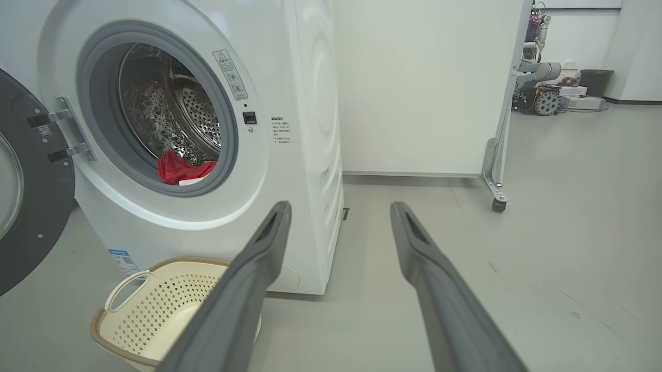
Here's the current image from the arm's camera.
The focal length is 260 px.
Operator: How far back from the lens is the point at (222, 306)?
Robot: 6.4 cm or so.
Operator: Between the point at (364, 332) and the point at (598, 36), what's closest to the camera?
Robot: The point at (364, 332) is the nearer one.
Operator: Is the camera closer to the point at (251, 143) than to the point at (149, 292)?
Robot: yep
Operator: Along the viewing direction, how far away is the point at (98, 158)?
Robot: Somewhere near 54.2 cm.
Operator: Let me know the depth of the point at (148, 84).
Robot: Somewhere near 61.2 cm.
